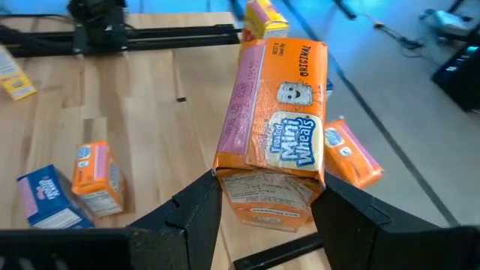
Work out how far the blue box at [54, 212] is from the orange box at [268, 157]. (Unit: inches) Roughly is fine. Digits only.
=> 13
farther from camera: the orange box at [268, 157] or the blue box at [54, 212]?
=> blue box
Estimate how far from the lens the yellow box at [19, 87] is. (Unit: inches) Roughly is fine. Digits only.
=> 20
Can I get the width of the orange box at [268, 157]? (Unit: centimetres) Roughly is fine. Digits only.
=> 4
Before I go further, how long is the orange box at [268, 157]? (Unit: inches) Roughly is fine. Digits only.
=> 4
